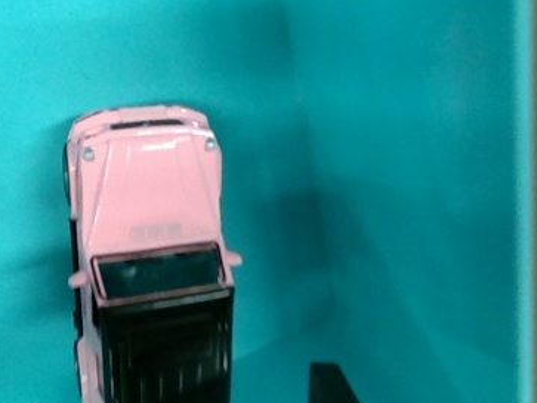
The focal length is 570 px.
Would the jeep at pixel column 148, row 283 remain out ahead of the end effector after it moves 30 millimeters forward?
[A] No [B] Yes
A

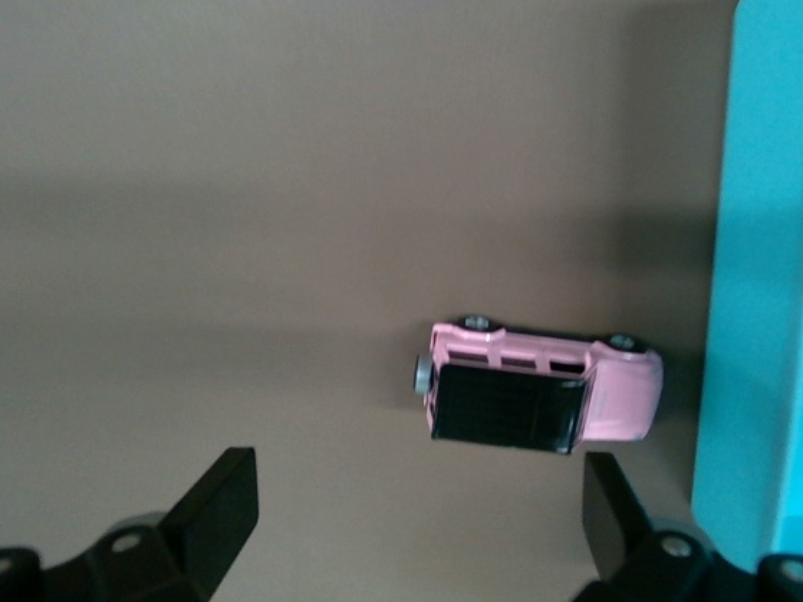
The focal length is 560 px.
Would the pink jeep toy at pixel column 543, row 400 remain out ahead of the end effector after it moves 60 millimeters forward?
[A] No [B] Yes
B

